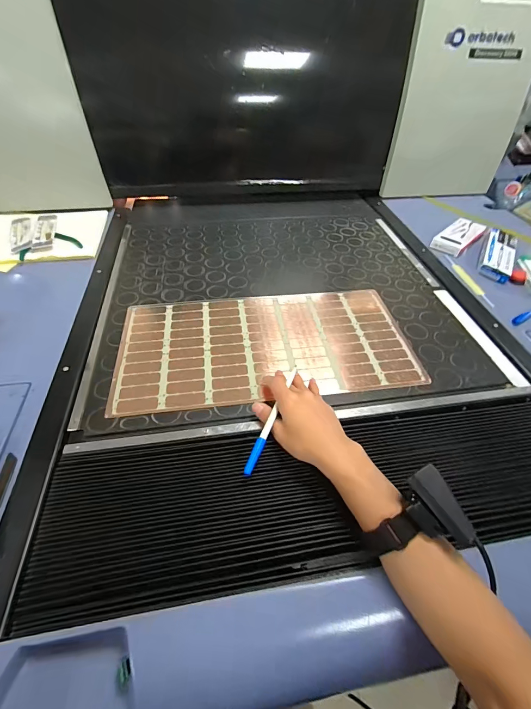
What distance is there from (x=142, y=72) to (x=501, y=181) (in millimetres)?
1646

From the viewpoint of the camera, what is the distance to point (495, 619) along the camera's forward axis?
265 mm

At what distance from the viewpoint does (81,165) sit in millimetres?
1180

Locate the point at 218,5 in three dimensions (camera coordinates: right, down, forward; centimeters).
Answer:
(-17.8, -133.6, 121.9)

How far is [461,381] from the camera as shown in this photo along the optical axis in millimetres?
520

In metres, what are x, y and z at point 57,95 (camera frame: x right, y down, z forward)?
(-0.670, -0.833, 1.026)

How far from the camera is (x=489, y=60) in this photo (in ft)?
2.71

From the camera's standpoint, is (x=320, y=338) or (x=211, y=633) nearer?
(x=211, y=633)

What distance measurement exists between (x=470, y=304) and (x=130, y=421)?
0.68 meters

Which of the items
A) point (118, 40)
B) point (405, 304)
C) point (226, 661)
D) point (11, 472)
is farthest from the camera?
point (118, 40)

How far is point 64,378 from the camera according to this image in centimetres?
50.1

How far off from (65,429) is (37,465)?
5.3 cm

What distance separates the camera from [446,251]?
2.586 feet

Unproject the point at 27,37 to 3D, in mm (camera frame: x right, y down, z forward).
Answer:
(-676, -900, 905)

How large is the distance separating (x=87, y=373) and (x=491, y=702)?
58.1 centimetres

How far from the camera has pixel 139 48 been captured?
120.3 cm

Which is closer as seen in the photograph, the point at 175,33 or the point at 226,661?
the point at 226,661

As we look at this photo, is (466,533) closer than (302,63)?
Yes

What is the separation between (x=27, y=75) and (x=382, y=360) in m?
1.30

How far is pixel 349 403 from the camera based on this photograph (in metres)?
0.48

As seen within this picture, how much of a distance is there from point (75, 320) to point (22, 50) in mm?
922

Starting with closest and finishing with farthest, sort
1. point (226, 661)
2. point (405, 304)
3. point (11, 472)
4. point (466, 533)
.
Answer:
1. point (466, 533)
2. point (226, 661)
3. point (11, 472)
4. point (405, 304)

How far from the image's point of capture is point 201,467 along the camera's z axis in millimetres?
413
